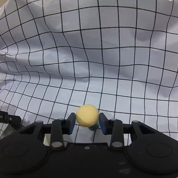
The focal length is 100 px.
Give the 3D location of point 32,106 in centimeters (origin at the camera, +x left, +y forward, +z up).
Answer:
(14.2, 22.9, -4.4)

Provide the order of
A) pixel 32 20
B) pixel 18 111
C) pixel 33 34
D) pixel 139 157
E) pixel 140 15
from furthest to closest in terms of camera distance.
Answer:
pixel 18 111 > pixel 33 34 > pixel 32 20 > pixel 140 15 > pixel 139 157

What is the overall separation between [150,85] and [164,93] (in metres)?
0.045

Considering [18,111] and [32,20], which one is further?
[18,111]

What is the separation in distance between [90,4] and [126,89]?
20.0 centimetres

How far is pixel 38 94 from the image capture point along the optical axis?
24.8 cm

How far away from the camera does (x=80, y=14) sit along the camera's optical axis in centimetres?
14.6

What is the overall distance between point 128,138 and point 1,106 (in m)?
0.350

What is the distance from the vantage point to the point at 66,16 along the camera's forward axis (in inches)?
5.93

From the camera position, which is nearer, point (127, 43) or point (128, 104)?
point (127, 43)

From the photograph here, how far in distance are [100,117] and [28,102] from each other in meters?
0.202

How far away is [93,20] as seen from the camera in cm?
15.2

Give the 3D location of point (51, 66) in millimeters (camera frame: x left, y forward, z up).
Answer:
(85, 223, 53)

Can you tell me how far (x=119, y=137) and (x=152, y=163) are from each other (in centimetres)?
3.1

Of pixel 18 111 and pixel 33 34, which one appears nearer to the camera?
pixel 33 34

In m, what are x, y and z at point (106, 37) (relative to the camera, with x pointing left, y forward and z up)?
(-0.032, 0.174, 0.096)

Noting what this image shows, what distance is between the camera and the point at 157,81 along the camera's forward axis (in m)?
0.200

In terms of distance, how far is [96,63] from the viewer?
0.730ft

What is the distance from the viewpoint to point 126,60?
0.202 meters

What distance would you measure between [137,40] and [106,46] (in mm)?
64

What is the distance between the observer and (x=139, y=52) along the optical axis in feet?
0.609

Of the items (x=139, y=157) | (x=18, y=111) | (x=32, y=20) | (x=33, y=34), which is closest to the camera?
(x=139, y=157)

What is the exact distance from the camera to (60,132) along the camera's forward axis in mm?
71
